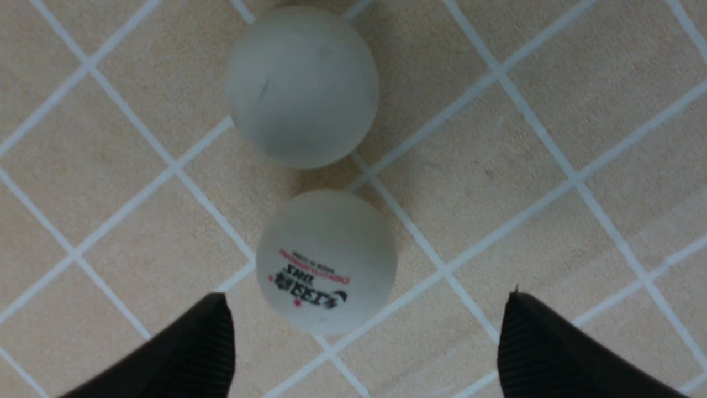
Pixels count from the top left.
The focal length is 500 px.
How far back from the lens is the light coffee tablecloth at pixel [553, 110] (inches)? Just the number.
5.7

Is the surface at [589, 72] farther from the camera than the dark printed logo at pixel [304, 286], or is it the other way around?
surface at [589, 72]

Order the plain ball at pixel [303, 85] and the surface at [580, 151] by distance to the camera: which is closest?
plain ball at pixel [303, 85]

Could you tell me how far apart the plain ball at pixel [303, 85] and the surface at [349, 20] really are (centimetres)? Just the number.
4.3

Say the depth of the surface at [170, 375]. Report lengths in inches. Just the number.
3.3

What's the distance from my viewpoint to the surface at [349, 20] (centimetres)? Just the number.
14.4

